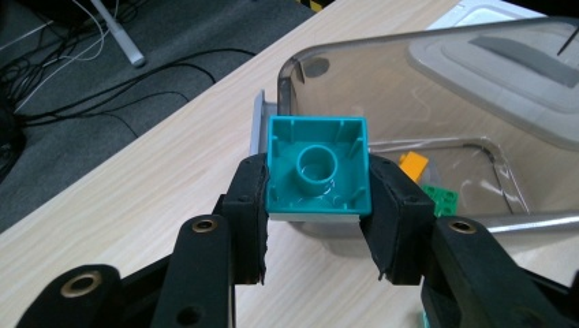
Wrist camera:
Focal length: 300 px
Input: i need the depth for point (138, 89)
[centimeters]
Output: 141.9 cm or so.
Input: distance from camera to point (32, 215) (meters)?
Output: 0.365 m from the camera.
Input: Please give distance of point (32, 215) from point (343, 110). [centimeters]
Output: Straight line: 39.8 cm.
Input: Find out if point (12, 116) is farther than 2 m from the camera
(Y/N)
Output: N
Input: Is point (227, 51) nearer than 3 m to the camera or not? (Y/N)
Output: Y
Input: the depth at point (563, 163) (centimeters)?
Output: It's roughly 29.6 cm from the lens.
